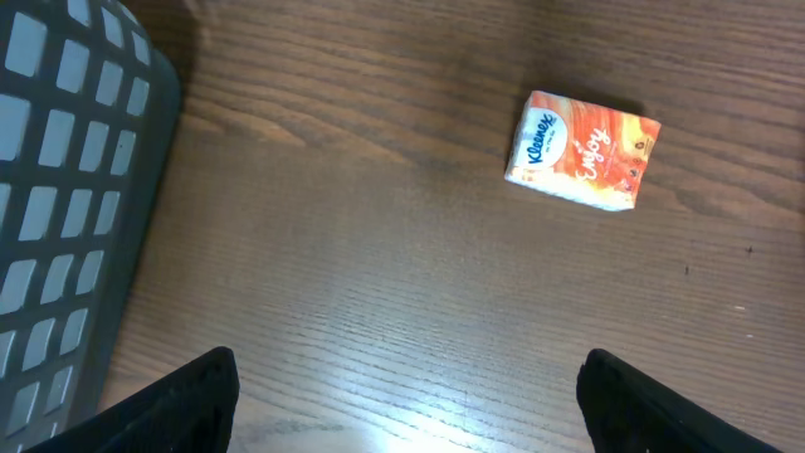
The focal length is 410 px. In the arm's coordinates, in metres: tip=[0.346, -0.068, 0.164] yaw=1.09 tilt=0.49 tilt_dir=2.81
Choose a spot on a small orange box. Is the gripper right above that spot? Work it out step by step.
Small orange box: pixel (582, 142)
Spot straight below the gripper: (424, 285)
Offset right in the image: about 0.090 m
Offset up in the image: about 0.087 m
Image right, in the arm's axes = (cos(yaw), sin(yaw)) = (cos(1.09), sin(1.09)) = (0.462, 0.887)
Image up, in the arm's axes = (-sin(yaw), cos(yaw)) = (-0.887, 0.462)
Move = offset right * image right + offset up * image up = 0.090 * (0.462, 0.887) + 0.087 * (-0.887, 0.462) = (-0.036, 0.120) m
New position = tip + move = (0.346, -0.068) + (-0.036, 0.120) = (0.310, 0.052) m
Distance to move = sqrt((-0.036)^2 + 0.120^2) = 0.125 m
Lined up (within 0.02 m)? 0.125 >= 0.02, so no
